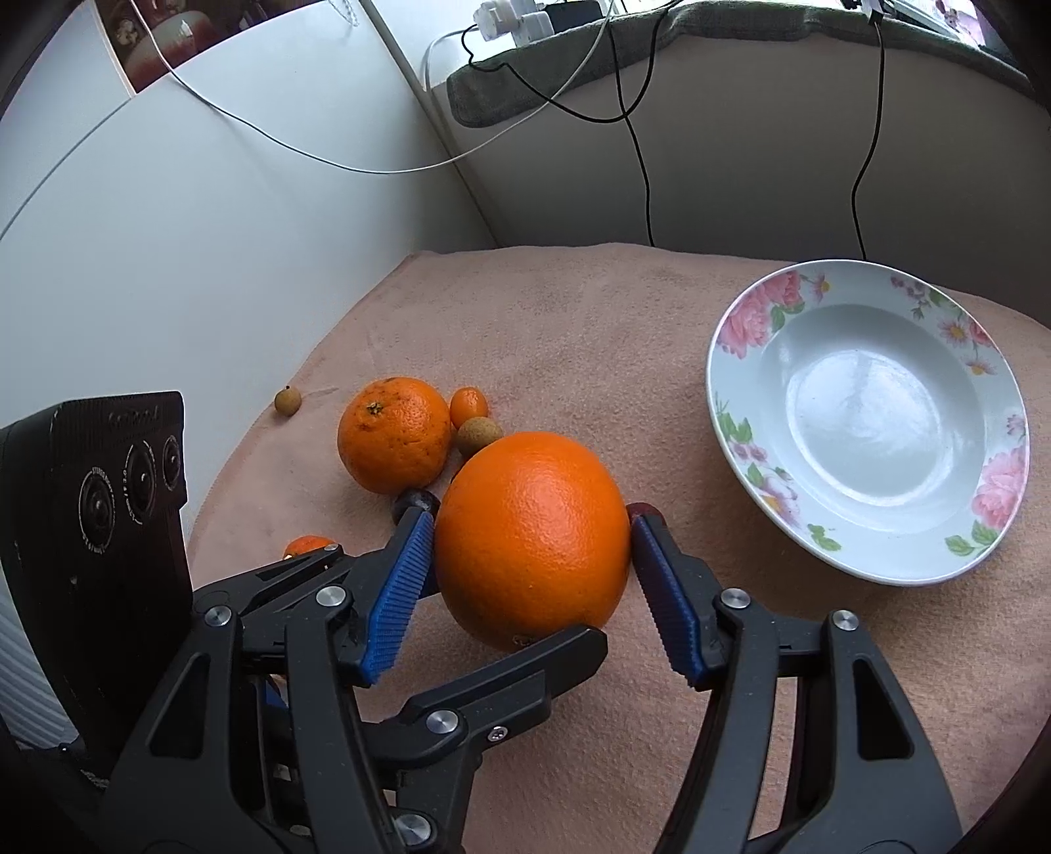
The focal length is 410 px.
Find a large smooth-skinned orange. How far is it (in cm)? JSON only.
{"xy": [533, 526], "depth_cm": 10.3}
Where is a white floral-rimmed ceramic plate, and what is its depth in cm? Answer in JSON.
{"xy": [868, 421], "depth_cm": 14.6}
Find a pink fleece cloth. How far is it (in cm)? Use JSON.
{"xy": [592, 316], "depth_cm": 26.8}
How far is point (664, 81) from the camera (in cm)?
26.7
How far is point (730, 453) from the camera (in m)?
0.141
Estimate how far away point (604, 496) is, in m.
0.114
